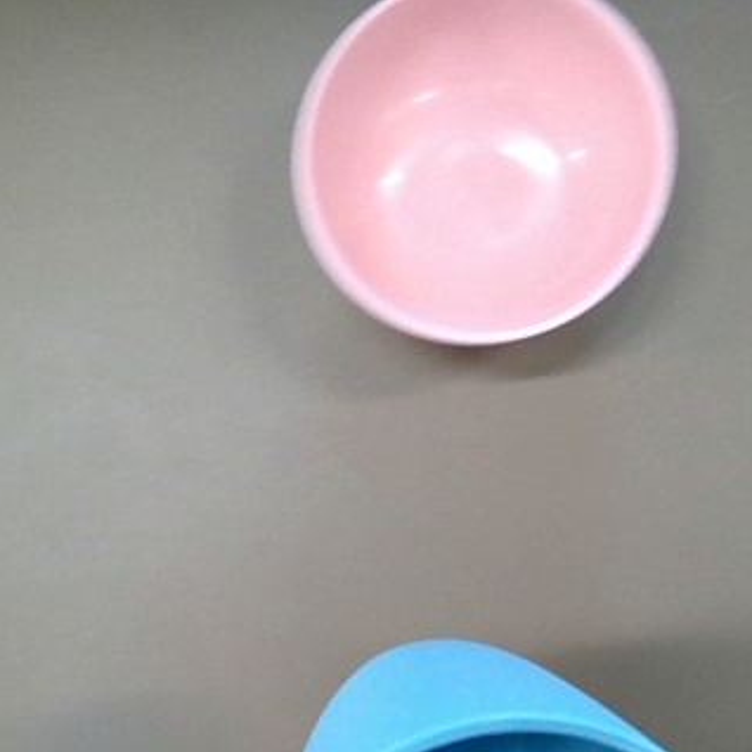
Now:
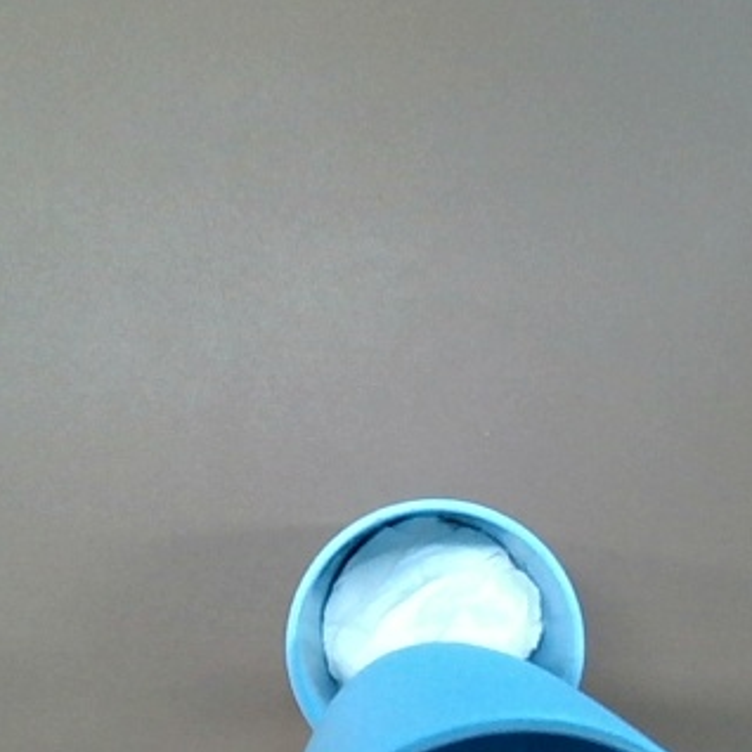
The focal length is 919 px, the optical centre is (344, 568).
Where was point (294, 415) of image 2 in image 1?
out of view
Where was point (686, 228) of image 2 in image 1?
[196, 500]
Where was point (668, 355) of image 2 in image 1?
[206, 605]
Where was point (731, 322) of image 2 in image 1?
[250, 568]
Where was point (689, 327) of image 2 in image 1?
[217, 579]
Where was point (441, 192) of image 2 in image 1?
out of view
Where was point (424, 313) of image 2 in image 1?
[8, 608]
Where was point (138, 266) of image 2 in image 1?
out of view
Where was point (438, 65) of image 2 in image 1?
out of view
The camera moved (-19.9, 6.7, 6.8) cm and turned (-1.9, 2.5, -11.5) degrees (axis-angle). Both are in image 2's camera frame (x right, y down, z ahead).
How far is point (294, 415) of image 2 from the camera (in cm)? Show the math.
In image 1: out of view, so can't triangulate
Estimated depth ≈ 34.6 cm
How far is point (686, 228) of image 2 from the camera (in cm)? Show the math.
In image 1: (196, 500)
Lens distortion: small
Without the rotation = (196, 500) rotated by (1.9, -2.5, 11.5) degrees = (174, 436)
Parallax in x = 174 − 686 = -512 px
Pixels from centre = 174 − 344 = -170 px
Depth = (focal length × move right − pixels from centre × move ahead) ÷ parallax = (919 × (-19.9) − (-170) × 6.8) ÷ (-512) = (-18288.1 − (-1156)) ÷ (-512) = -17132.1 ÷ (-512) = 33.5 cm
